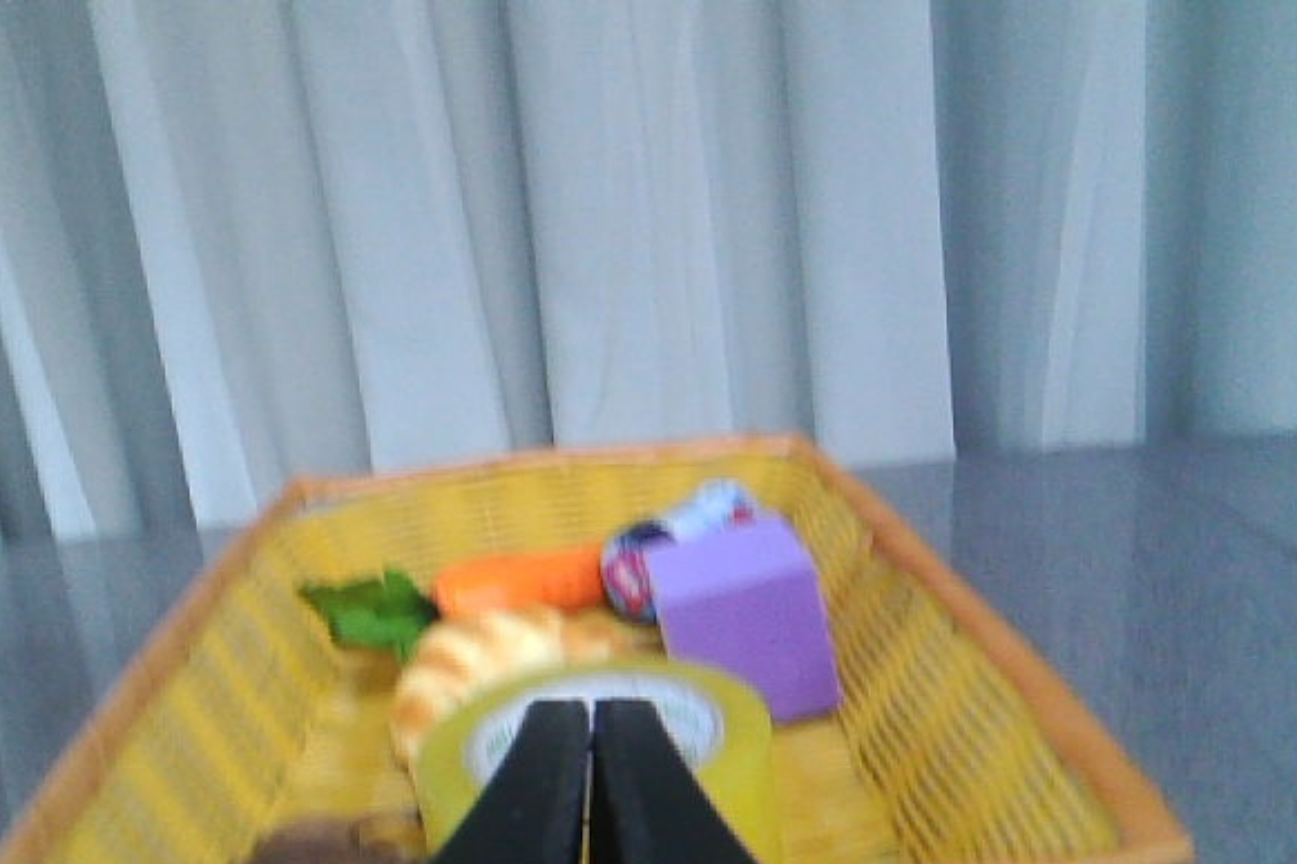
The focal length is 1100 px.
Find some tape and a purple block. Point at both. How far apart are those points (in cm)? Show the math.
Tape: at (713, 713), depth ≈ 34.4 cm
Purple block: at (737, 590), depth ≈ 40.5 cm
Offset across the image ≈ 3.8 cm
Depth offset = 40.5 − 34.4 = 6.1 cm
Straight-line distance = √(offset across the image² + depth offset²) = √(3.8² + 6.1²) = 7.2 cm
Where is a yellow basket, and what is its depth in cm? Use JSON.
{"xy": [961, 816], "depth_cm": 32.4}
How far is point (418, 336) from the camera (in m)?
0.725
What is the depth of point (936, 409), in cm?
74.4
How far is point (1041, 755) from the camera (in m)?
0.296
